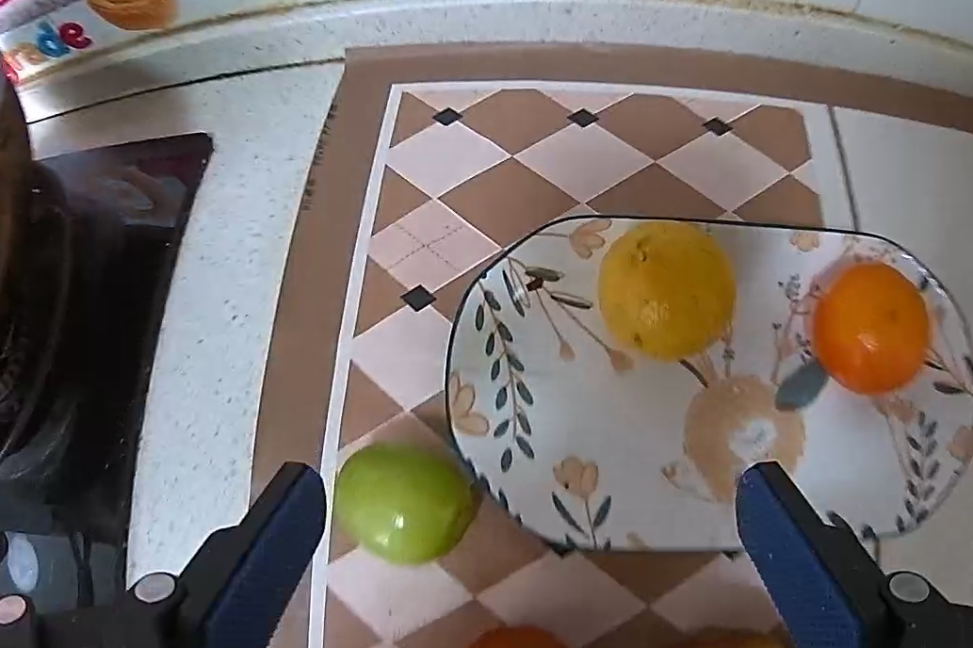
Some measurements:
Can you tell how far the yellow lemon at pixel (x=667, y=289) is from the camera?
Answer:
23.1 cm
How far is the plate at pixel (x=605, y=446) from me, looking through this camera?
Answer:
26.7 cm
Could you tell me the width of the yellow lemon at pixel (x=667, y=289)?
Answer:
6.0 cm
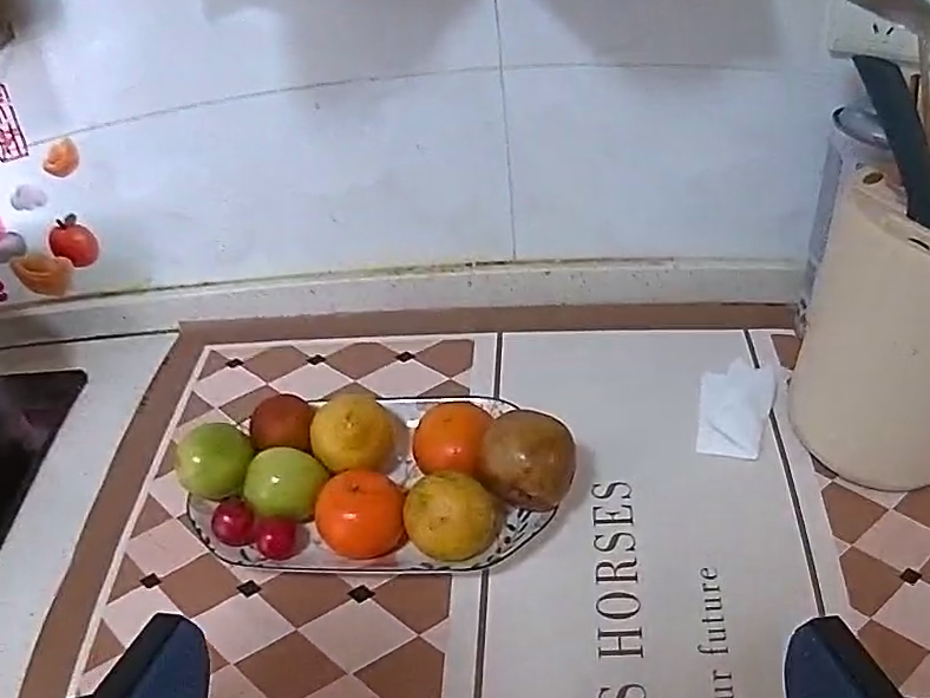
Can you tell how far the brown fruit at pixel (x=529, y=452) is from the camera?
Answer:
46.0 cm
How far is the orange at pixel (x=358, y=507) from me, looking through this camera?
Answer:
46.8 cm
Could you tell me the width of the brown fruit at pixel (x=529, y=452)?
Answer:
6.1 cm
